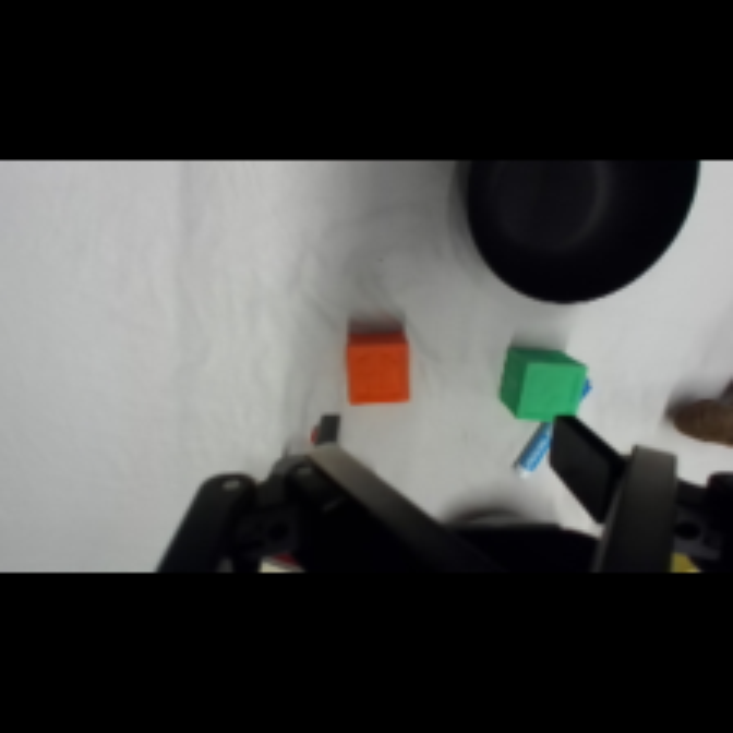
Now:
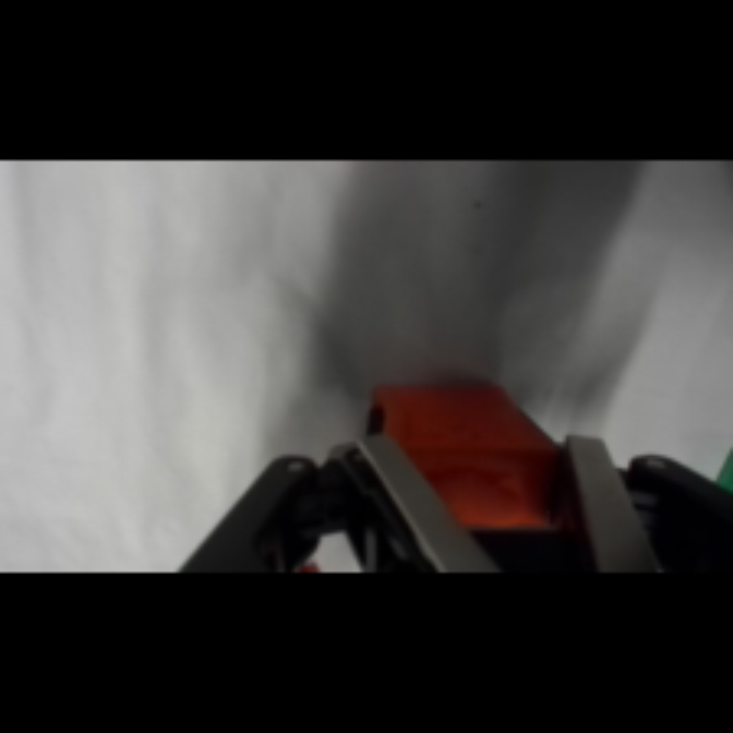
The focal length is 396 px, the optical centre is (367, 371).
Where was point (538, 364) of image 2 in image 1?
[411, 320]
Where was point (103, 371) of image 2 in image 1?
[231, 336]
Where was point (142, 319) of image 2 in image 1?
[248, 313]
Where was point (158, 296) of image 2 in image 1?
[255, 303]
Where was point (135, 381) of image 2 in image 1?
[244, 340]
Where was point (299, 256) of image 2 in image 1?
[310, 283]
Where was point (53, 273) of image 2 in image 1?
[213, 297]
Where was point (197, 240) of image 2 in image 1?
[271, 280]
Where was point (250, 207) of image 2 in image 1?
[291, 266]
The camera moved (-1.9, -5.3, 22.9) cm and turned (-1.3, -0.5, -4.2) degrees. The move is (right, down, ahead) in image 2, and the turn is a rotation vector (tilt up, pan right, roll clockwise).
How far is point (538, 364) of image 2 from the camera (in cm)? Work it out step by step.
Match in image 1: (411, 320)
Lens distortion: small
Corrected for the turn = (411, 320) rotated by (1.3, 0.5, 4.2) degrees = (419, 314)
Parallax in x = 419 - 538 = -119 px
Pixels from centre = 419 - 367 = 52 px
Depth = (focal length · move right - pixels from centre · move ahead) / parallax = (396 · (-1.9) - 52 · 22.9) / (-119) = (-752.4 - 1190.8) / (-119) = -1943.2 / (-119) = 16.3 cm
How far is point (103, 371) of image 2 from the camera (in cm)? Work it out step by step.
Match in image 1: (231, 336)
Lens distortion: small
Corrected for the turn = (231, 336) rotated by (1.3, 0.5, 4.2) degrees = (238, 317)
Parallax in x = 238 - 103 = 135 px
Pixels from centre = 238 - 367 = -129 px
Depth = (focal length · move right - pixels from centre · move ahead) / parallax = (396 · (-1.9) - (-129) · 22.9) / 135 = (-752.4 - (-2954.1)) / 135 = 2201.7 / 135 = 16.3 cm
